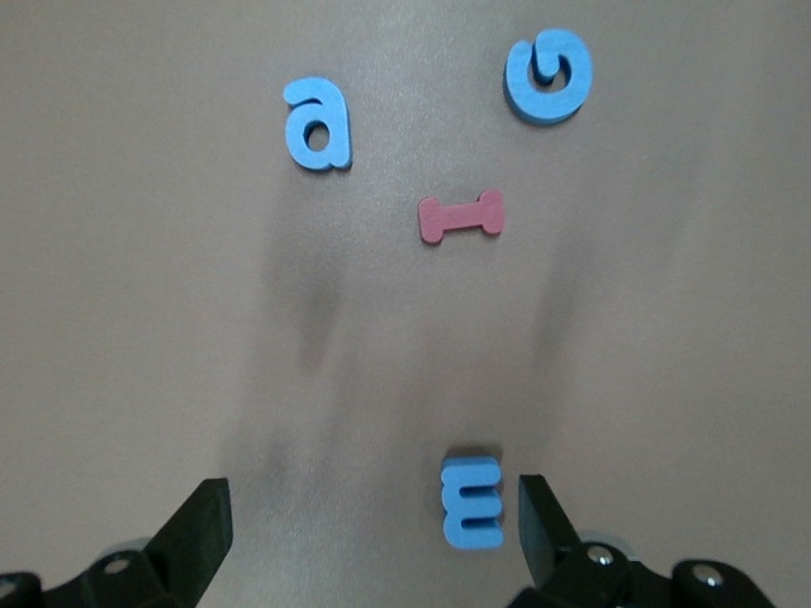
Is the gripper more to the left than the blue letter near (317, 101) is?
no
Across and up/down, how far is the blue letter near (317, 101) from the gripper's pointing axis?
Left 0.9 in / up 5.2 in.
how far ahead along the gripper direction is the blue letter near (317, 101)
Approx. 1.4 in.
